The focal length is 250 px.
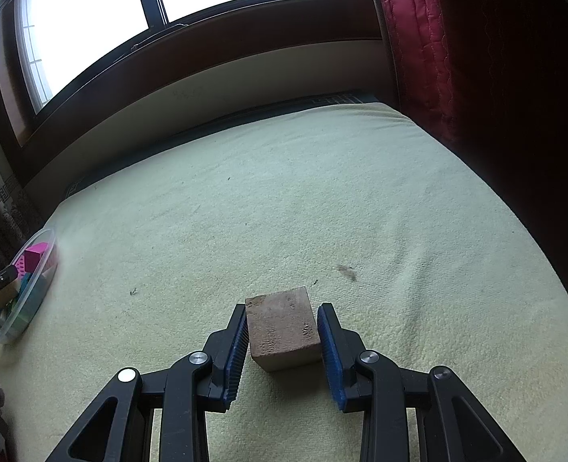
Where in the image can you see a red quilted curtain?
(425,44)

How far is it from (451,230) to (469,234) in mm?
18

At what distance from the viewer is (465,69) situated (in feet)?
0.709

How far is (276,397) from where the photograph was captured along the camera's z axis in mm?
118

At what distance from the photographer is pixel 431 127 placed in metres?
0.359

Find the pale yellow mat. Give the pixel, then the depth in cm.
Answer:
(324,205), 23.5 cm

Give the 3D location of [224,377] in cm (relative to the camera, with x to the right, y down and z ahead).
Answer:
(-2.0, 4.8, 7.1)

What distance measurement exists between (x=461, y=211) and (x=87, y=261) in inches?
17.30

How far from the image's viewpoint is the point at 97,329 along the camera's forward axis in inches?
6.81

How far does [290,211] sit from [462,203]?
17.6cm

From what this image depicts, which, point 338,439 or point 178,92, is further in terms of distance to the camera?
point 178,92

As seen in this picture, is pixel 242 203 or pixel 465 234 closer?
pixel 465 234

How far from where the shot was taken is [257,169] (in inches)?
12.03

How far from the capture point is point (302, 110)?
42.8 centimetres

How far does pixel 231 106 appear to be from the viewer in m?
0.460

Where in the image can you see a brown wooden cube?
(282, 326)

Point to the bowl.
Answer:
(39,297)

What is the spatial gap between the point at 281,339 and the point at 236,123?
44.7 centimetres

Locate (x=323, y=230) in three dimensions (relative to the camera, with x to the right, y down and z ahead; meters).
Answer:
(0.034, -0.001, 0.212)

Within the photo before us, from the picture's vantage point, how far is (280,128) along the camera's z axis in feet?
1.266

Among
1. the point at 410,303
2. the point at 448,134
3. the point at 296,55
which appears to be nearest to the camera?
the point at 410,303
